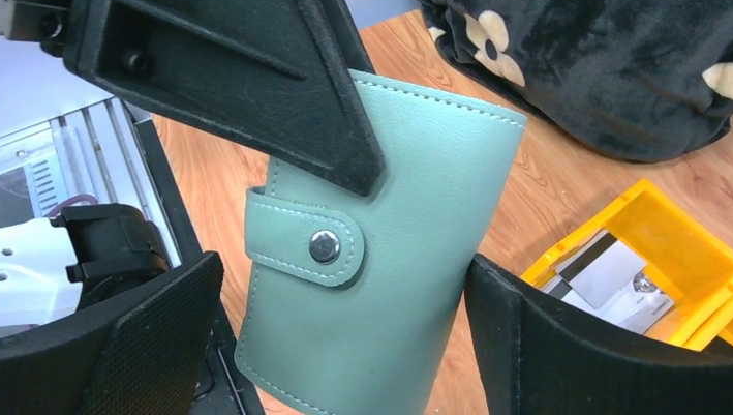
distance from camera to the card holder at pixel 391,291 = 0.127 metres
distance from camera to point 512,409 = 0.103 metres
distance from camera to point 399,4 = 0.686 metres
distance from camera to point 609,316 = 0.436 metres
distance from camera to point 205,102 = 0.122 metres
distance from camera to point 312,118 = 0.119 metres
